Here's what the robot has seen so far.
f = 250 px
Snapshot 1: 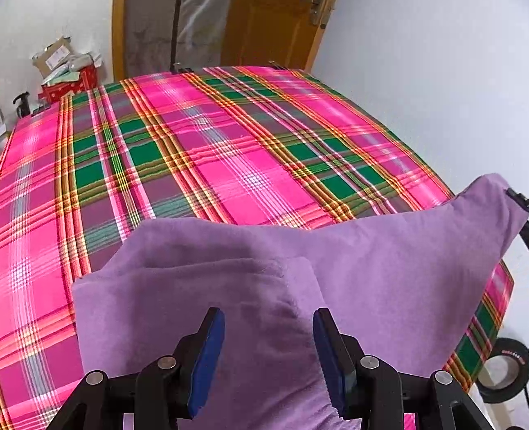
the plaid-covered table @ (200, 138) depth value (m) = 0.322
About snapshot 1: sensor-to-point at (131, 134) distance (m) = 0.309
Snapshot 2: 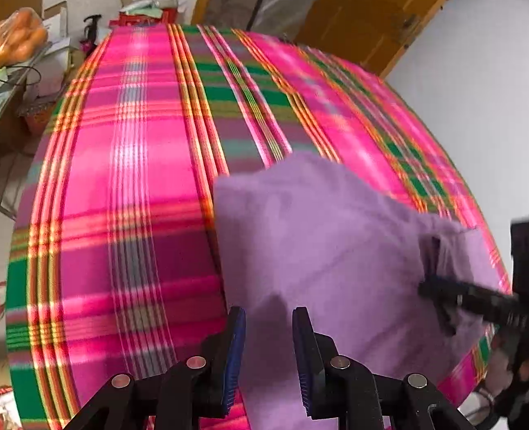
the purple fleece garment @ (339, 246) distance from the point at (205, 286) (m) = 0.100
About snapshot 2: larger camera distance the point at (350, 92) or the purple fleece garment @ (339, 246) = point at (350, 92)
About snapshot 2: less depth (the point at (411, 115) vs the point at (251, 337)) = point at (251, 337)
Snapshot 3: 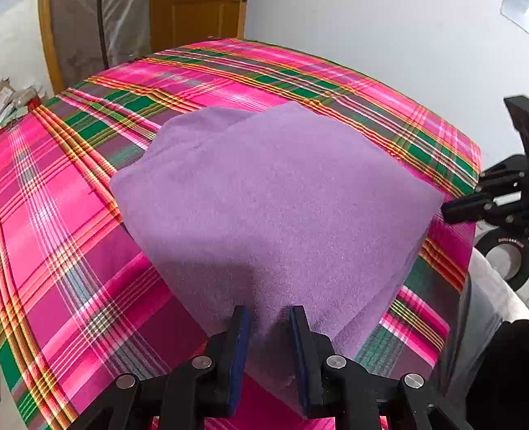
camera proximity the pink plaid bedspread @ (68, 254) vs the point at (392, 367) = point at (392, 367)
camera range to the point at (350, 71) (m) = 0.511
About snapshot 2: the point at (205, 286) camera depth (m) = 0.160
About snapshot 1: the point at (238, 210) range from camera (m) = 0.254
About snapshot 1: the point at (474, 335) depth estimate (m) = 0.205
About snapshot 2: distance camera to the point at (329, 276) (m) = 0.164
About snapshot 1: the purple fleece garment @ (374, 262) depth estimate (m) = 0.233
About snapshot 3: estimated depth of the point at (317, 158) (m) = 0.202
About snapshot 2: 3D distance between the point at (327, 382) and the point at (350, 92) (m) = 0.498
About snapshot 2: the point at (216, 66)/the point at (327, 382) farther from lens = point at (216, 66)
